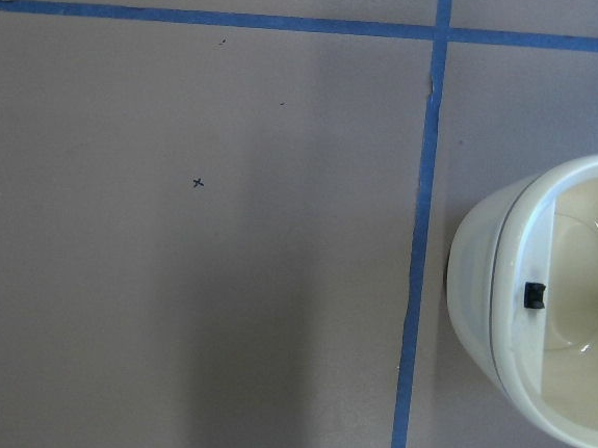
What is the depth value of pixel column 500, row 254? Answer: ~21.8 cm
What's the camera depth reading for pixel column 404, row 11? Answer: ~35.4 cm
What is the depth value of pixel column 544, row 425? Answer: ~20.9 cm
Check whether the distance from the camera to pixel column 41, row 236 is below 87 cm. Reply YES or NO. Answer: YES
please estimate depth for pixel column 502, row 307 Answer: ~21.5 cm
